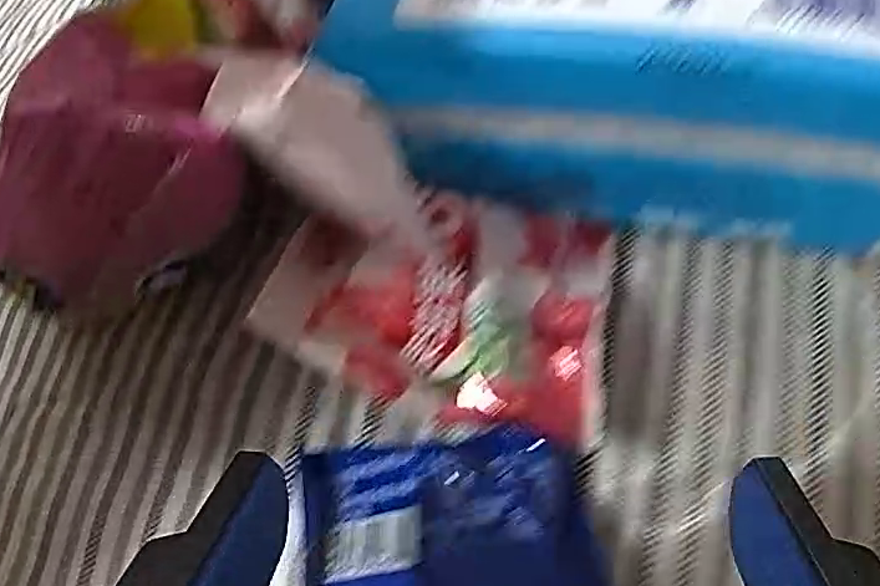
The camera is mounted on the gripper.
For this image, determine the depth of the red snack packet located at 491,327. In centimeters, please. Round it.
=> 15 cm
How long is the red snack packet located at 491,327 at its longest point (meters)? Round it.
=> 0.07 m
